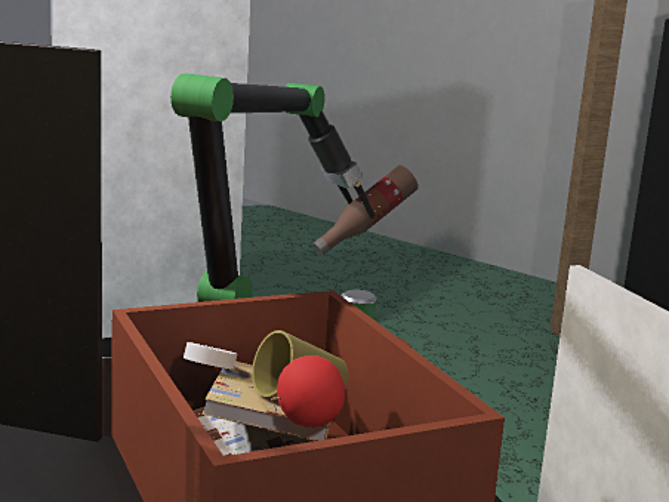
Quick one: pixel (x=455, y=439) nearer the lens than the bottle at (x=379, y=205)? Reply YES or NO.

YES.

How far off is pixel (x=313, y=111) from whoever took this picture? Answer in cm.

163

Can you estimate how far pixel (x=138, y=499) is from the bottle at (x=379, y=205)? Answer in cm.

85

